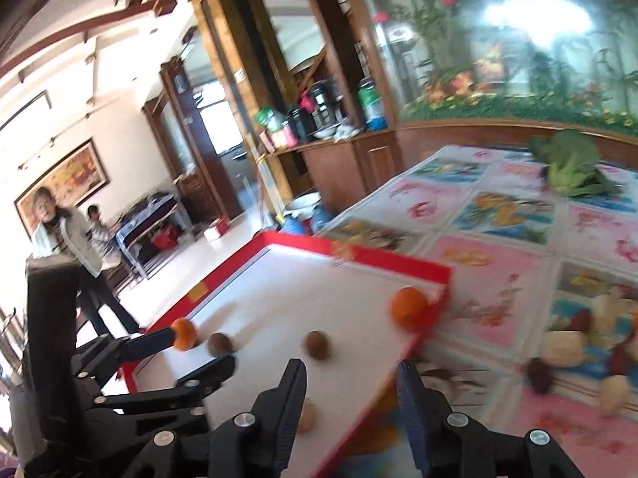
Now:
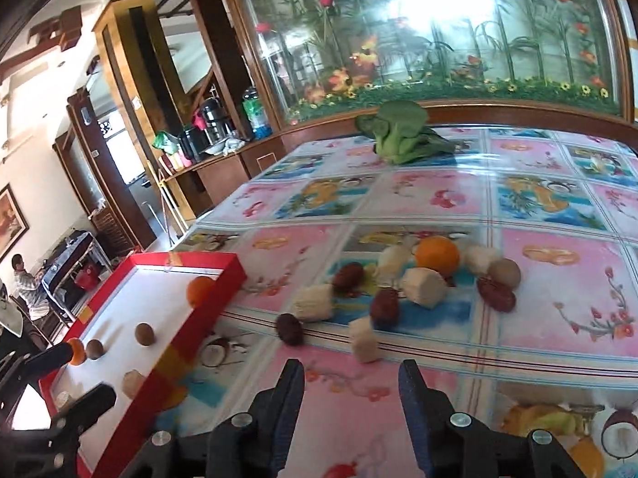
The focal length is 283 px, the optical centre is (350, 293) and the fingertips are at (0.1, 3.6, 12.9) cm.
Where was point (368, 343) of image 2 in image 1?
[620, 402]
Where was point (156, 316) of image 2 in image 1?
[320, 318]
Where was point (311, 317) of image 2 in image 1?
[562, 365]
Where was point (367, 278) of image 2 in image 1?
[592, 327]
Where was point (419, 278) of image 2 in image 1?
out of view
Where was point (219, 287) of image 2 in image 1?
[438, 305]
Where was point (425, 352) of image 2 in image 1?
out of view
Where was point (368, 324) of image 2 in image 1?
[625, 384]
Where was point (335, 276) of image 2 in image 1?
[571, 321]
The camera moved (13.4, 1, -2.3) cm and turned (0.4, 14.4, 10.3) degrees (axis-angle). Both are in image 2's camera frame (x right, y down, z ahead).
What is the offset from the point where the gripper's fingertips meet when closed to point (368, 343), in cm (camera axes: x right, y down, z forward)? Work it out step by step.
In image 1: (620, 402)
Lens distortion: too large to triangulate
Depth ≈ 16.0 cm
Right of the camera = (x − centre x) × depth ÷ focal length = (368 − 350) × 16.0 ÷ 283 = 1.0 cm
Down from the camera = (y − centre y) × depth ÷ focal length = (343 − 293) × 16.0 ÷ 283 = 2.8 cm
From the fingertips = (right, down, depth) − fingertips = (1.0, 2.8, 16.0) − (0.1, 3.6, 12.9) = (0.9, -0.8, 3.1) cm
Would the fingertips close on that exact spot? no
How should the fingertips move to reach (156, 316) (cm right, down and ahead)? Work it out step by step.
In image 1: (320, 318)
Lens distortion: too large to triangulate
Depth ≈ 26.1 cm
Right of the camera ≈ -21.8 cm
Down from the camera ≈ 2.6 cm
From the fingertips = (right, down, depth) − fingertips = (-21.8, 2.6, 26.1) − (0.1, 3.6, 12.9) = (-21.9, -1.0, 13.2) cm
Would the fingertips close on that exact spot? no
